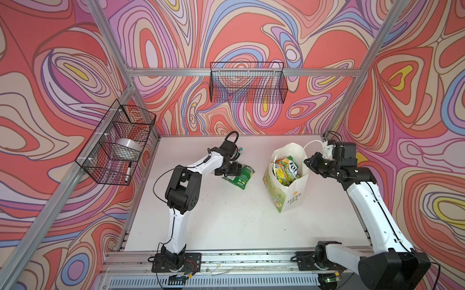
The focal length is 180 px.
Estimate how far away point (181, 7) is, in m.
0.74
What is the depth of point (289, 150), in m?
0.86
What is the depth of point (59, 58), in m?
0.57
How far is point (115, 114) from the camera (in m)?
0.79
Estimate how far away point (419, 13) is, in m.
0.65
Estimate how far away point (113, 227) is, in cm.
82.1
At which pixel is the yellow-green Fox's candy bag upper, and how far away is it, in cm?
(285, 169), 82.9 cm
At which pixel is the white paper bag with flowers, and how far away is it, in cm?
(285, 198), 76.5 cm
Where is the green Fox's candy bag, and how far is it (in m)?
(241, 180), 0.973 m
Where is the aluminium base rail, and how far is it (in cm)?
(221, 270), 73.7 cm
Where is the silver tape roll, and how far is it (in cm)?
(129, 144), 74.8 cm
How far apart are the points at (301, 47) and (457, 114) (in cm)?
62.5
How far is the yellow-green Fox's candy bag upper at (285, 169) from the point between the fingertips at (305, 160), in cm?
9.5
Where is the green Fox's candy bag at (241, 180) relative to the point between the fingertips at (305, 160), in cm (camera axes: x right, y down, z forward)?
-27.7, 11.8, 18.3
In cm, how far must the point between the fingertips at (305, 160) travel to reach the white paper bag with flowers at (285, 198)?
18.9
